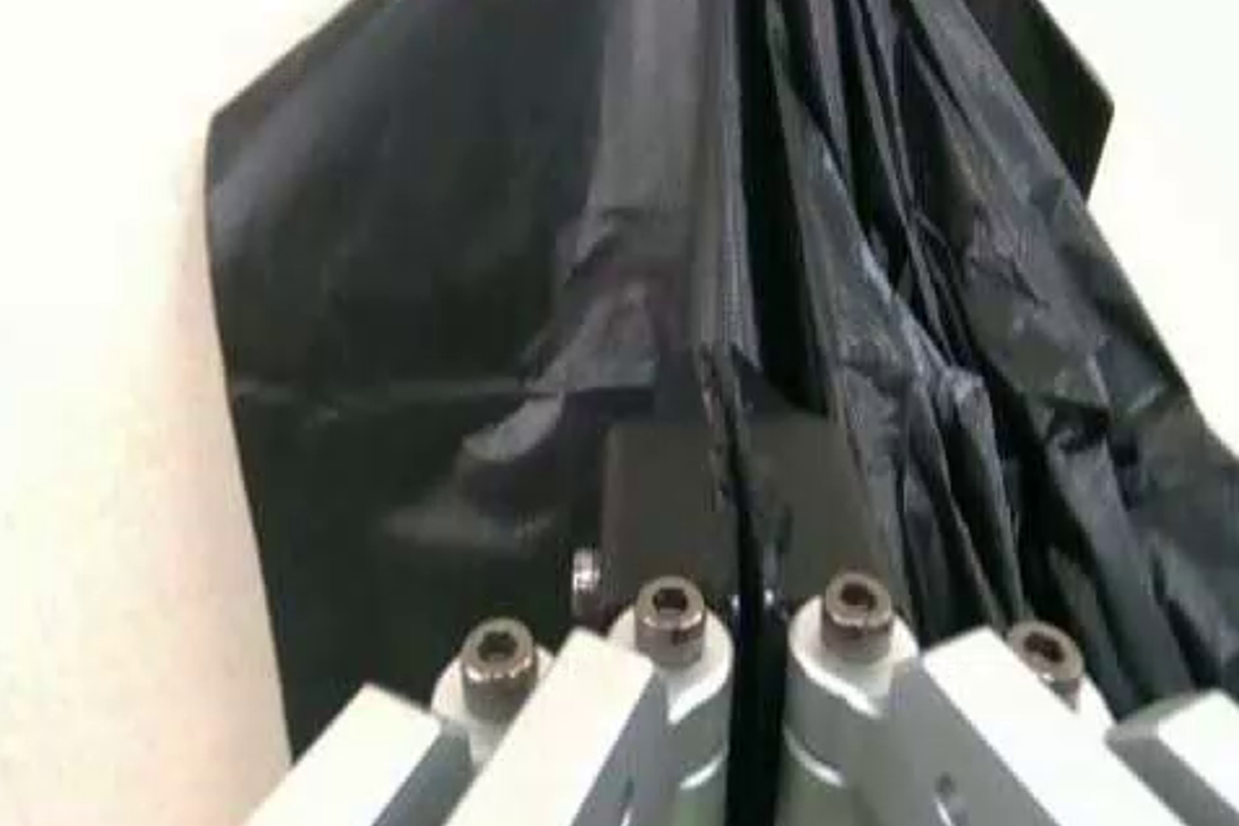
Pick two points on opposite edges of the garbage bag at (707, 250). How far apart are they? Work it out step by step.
Real size ≈ 21.0 cm
Opposite edges: (213, 265), (1101, 239)
Apparent size = sqrt((1101 - 213)^2 + (265 - 239)^2) = 888 px
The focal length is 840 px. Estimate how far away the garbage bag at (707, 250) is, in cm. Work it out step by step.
Depth = focal length * real size / apparent size = 840 * 21.0 / 888 = 19.9 cm
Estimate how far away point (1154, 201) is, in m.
0.345
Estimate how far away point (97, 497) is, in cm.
24.5
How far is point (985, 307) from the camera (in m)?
0.169
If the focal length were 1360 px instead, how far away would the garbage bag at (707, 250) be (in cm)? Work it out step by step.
Depth = focal length * real size / apparent size = 1360 * 21.0 / 888 = 32.2 cm
